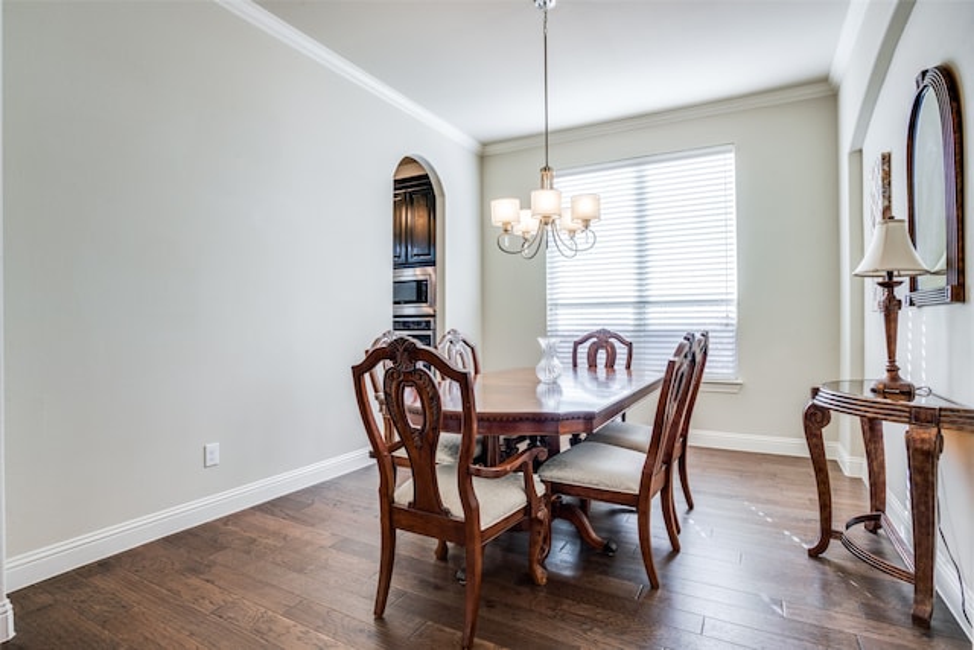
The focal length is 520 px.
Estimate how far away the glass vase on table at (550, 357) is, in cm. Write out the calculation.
Endpoints: (548, 337), (548, 384)
Real size ≈ 24.2 cm
Size in the image = 384 - 337 = 47 px
Depth = focal length * real size / size in the image = 520 * 24.2 / 47 = 267.7 cm
